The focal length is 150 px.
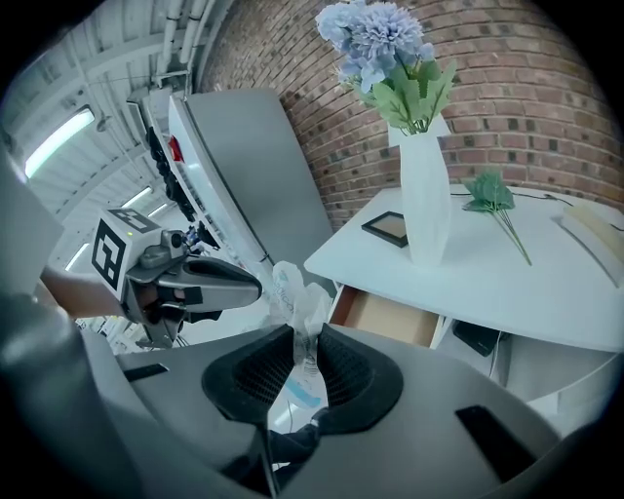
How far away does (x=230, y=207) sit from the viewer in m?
0.55

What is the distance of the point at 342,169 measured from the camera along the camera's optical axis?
2.475 feet

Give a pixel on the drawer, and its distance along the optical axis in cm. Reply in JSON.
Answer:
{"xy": [388, 318], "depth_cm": 40.3}

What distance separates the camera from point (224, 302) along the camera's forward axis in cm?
13.2

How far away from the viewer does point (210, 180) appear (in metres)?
0.47

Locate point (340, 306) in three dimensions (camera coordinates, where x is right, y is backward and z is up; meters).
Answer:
(0.096, -0.454, -0.180)

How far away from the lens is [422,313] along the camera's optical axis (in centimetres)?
34.7

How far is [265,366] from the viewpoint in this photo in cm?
6.8

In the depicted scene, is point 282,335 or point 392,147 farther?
point 392,147

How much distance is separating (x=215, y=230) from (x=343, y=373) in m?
1.14

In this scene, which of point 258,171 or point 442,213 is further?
point 258,171

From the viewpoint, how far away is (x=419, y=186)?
15.7 cm

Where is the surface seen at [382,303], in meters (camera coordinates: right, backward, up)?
(0.234, -0.438, -0.172)

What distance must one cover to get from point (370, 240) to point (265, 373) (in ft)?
1.19

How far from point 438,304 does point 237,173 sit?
0.74 m

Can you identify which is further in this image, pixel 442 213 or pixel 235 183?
pixel 235 183

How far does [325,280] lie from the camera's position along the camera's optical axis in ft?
3.33

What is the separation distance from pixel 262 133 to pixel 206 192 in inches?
15.67
